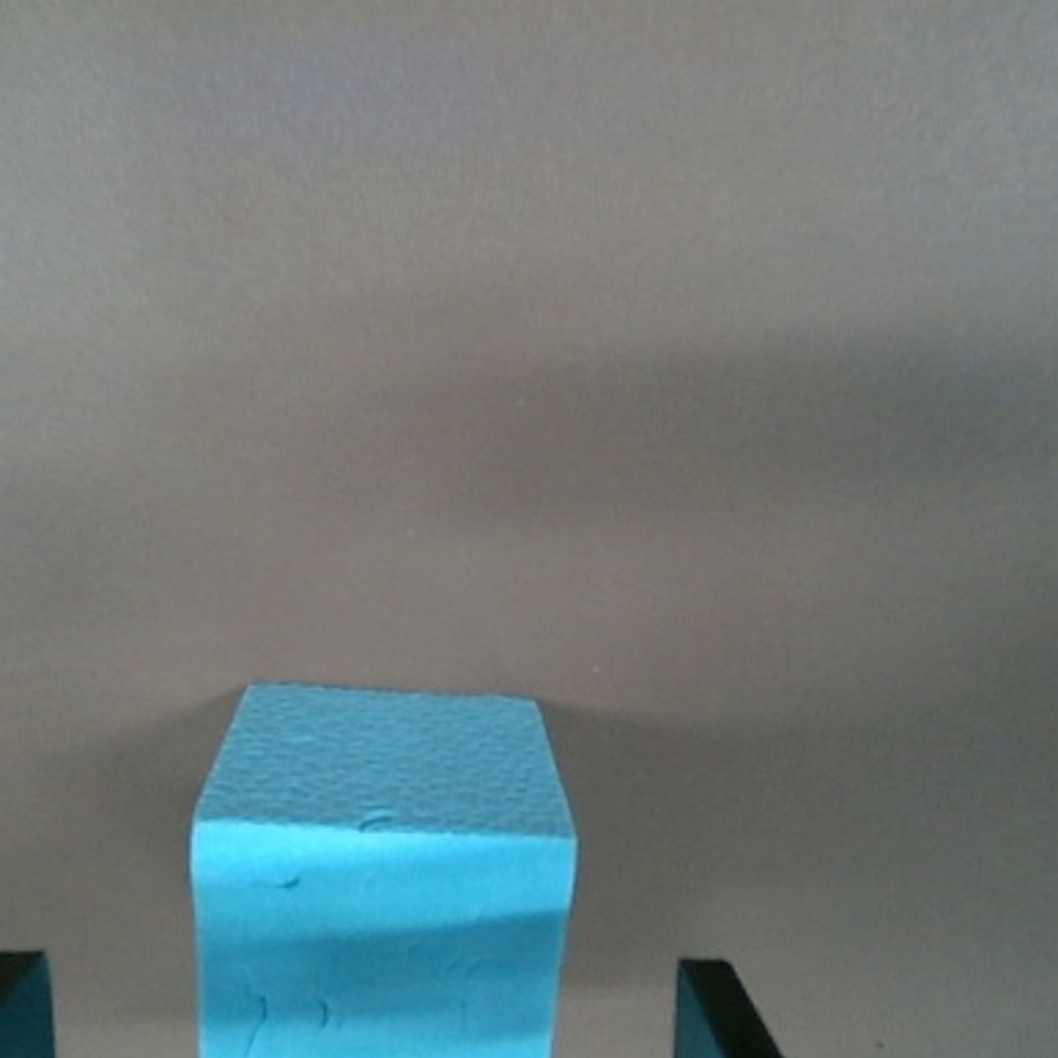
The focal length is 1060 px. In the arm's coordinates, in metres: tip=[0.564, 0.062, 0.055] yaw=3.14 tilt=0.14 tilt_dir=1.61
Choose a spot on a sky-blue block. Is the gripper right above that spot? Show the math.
Sky-blue block: at (385, 837)
Where the gripper would land: (373, 968)
Error right in the image ≈ 0.002 m
Error up in the image ≈ 0.023 m
Image right, in the arm's axes = (cos(yaw), sin(yaw)) = (cos(3.14), sin(3.14)) = (-1.000, 0.002)
Image up, in the arm's axes = (-sin(yaw), cos(yaw)) = (-0.002, -1.000)
Move = error right * image right + error up * image up = 0.002 * (-1.000, 0.002) + 0.023 * (-0.002, -1.000) = (-0.002, -0.023) m
Target = tip + move = (0.564, 0.062) + (-0.002, -0.023) = (0.562, 0.039) m
Distance to move = sqrt((-0.002)^2 + (-0.023)^2) = 0.023 m
Lined up (within 0.02 m)? 0.023 >= 0.02, so no
